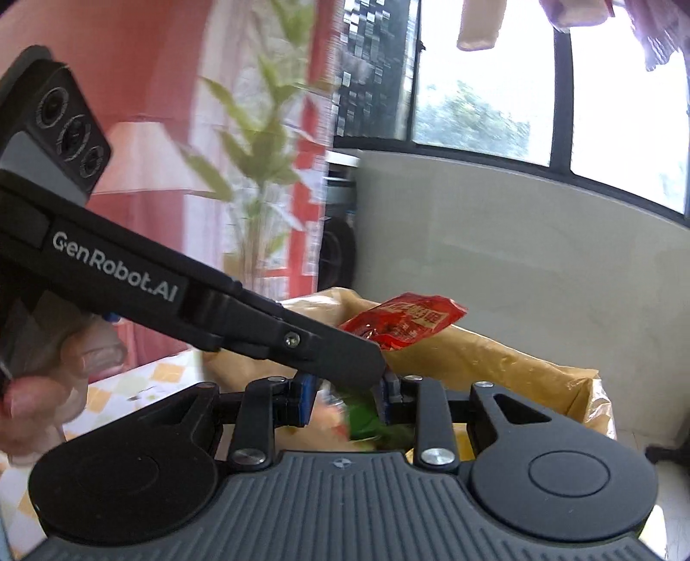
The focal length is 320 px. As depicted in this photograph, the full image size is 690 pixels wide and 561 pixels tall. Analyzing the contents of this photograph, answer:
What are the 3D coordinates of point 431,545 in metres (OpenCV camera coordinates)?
(0.013, 0.038, 0.035)

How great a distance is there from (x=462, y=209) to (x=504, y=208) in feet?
0.593

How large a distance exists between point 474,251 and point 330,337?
4.237ft

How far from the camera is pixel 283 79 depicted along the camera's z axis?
586 millimetres

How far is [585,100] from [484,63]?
50.9 centimetres

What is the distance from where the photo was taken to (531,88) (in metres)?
1.068

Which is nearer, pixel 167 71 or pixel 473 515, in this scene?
pixel 473 515

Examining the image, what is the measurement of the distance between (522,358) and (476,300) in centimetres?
110.9

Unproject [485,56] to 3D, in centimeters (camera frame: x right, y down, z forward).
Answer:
(67.1, -108.7, 112.2)

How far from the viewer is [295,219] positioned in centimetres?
75.6

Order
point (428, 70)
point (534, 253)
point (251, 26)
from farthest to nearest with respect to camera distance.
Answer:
point (428, 70) → point (534, 253) → point (251, 26)

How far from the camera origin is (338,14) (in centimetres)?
62.2

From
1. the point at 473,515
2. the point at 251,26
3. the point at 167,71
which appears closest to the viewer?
the point at 473,515

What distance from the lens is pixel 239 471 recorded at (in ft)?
0.176

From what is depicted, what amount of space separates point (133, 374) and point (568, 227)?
143.7 cm

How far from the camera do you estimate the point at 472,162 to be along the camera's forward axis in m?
1.236

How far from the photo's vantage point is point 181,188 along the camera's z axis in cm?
50.1

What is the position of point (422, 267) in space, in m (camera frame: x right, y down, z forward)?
(0.347, -0.086, 1.387)

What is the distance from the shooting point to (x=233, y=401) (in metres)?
0.086

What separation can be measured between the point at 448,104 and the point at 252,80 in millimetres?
1117

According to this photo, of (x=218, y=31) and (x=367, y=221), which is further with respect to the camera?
(x=367, y=221)

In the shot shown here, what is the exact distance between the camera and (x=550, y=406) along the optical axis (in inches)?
9.33

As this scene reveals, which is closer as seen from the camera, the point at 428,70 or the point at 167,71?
the point at 167,71
